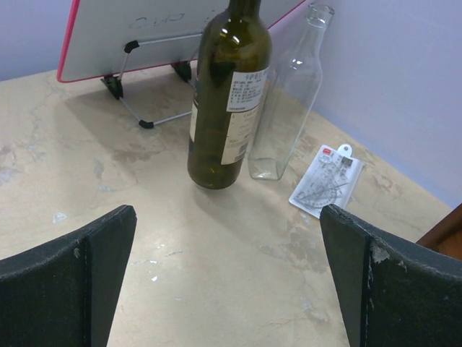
Prompt: find the forward offset of the gold-capped wine bottle at 237,43 from the fingertips along the gripper's pointing direction
Report lengths in millimeters.
Response: About 204 millimetres

Prompt: How far laterally do the gripper fingers have to travel to be aligned with the gold-capped wine bottle at 237,43 in millimeters?
Response: Right 7 millimetres

